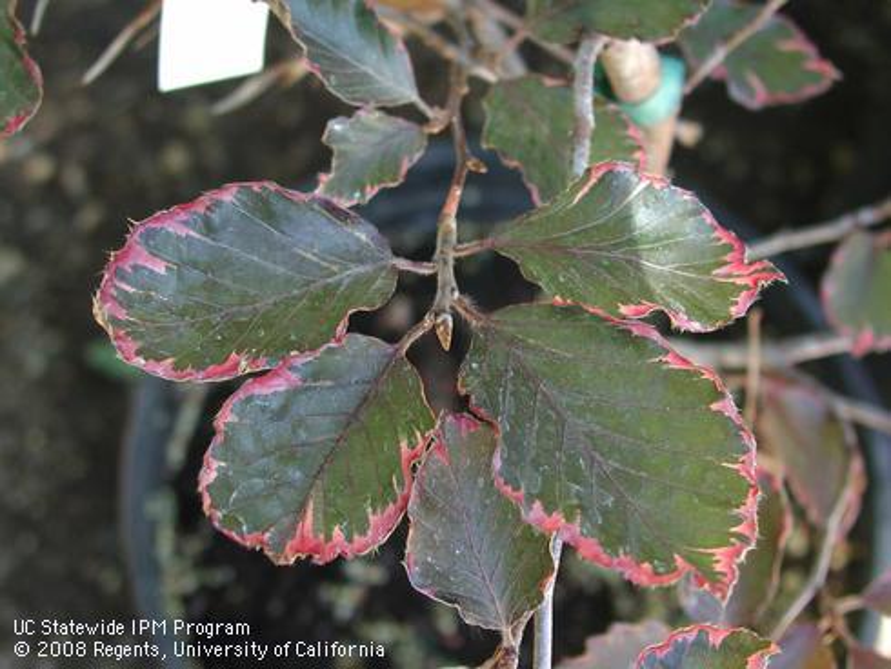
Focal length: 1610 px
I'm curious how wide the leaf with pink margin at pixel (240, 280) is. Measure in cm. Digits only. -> 3.9
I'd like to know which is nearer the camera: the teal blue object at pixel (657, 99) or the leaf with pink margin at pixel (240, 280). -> leaf with pink margin
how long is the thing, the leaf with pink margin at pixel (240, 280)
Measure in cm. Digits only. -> 6.4
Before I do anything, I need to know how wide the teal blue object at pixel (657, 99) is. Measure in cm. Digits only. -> 1.8
